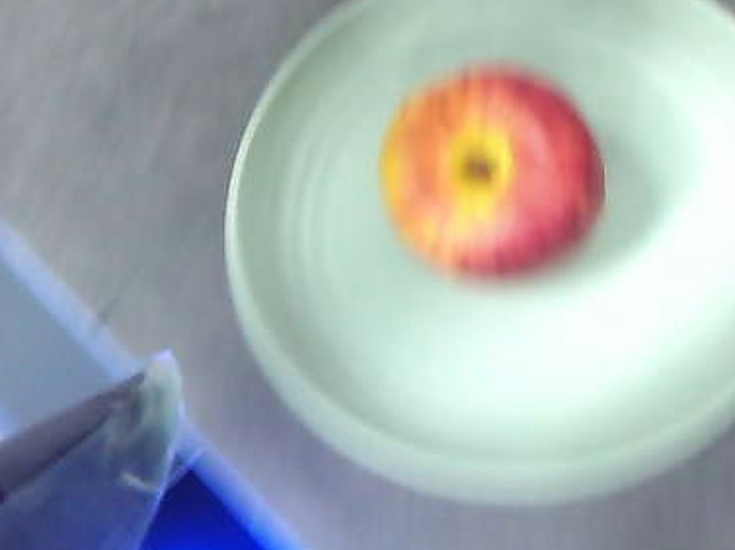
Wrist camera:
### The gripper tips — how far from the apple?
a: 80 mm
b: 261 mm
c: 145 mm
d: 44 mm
c

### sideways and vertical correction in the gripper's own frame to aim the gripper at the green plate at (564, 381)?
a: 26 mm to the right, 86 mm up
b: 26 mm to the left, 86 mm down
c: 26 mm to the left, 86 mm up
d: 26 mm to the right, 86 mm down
d

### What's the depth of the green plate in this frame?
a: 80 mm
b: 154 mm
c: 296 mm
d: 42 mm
c

